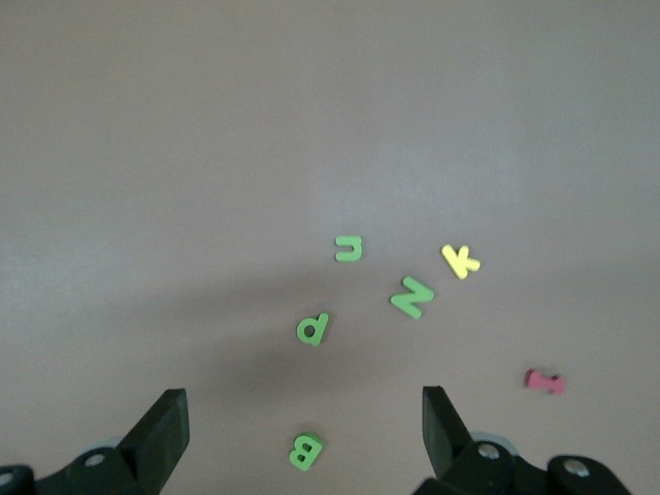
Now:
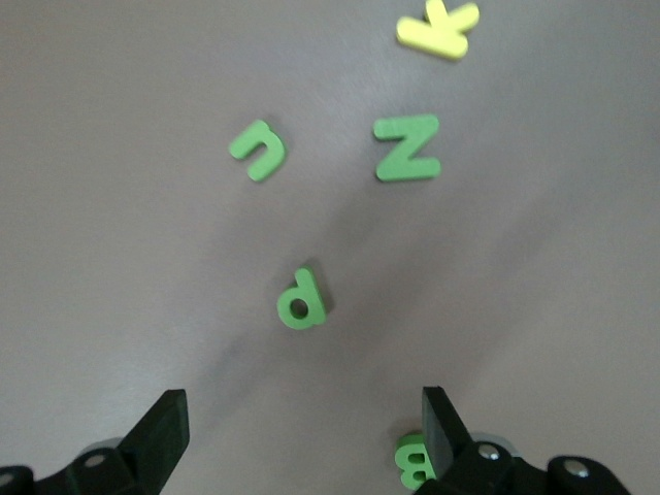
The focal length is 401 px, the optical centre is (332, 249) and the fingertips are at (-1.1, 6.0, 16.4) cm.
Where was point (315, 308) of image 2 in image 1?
[318, 335]
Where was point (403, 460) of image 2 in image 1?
[299, 446]
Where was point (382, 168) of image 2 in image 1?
[394, 298]
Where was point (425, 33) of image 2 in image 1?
[453, 257]
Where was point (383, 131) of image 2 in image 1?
[407, 282]
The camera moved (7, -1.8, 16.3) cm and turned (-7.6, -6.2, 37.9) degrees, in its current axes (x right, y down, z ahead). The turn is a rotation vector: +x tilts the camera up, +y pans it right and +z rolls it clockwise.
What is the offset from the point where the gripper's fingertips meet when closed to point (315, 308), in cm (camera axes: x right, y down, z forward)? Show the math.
Match in image 1: (318, 335)
Lens distortion: small
Without the rotation = (318, 335) rotated by (7.6, 6.2, -37.9) degrees = (397, 262)
Parallax in x = 397 - 315 = 82 px
Pixels from centre = 397 - 332 = 65 px
Depth = (focal length · move right - pixels from centre · move ahead) / parallax = (401 · 7 - 65 · 16.3) / 82 = (2807 - 1059.5) / 82 = 1747.5 / 82 = 21.3 cm
Right of the camera = (x - centre x) · depth / focal length = (315 - 332) · 21.3 / 401 = -0.9 cm
Down from the camera = (y - centre y) · depth / focal length = (308 - 249) · 21.3 / 401 = 3.1 cm
From the fingertips = (right, down, depth) - fingertips = (-0.9, 3.1, 21.3) - (-1.1, 6.0, 16.4) = (0.2, -2.9, 4.9) cm
Between the fingers? no
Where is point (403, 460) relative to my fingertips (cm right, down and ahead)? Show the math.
Match in image 1: (299, 446)
Lens distortion: small
Without the rotation = (299, 446) rotated by (7.6, 6.2, -37.9) degrees = (446, 356)
Parallax in y = 356 - 460 = -104 px
Pixels from centre = 356 - 249 = 107 px
Depth = (focal length · move down - pixels from centre · move ahead) / parallax = (401 · (-1.8) - 107 · 16.3) / (-104) = (-721.8 - 1744.1) / (-104) = -2465.9 / (-104) = 23.7 cm
Right of the camera ≈ 4.3 cm
Down from the camera ≈ 12.6 cm
From the fingertips = (right, down, depth) - fingertips = (4.3, 12.6, 23.7) - (-1.1, 6.0, 16.4) = (5.4, 6.6, 7.3) cm
Between the fingers? no
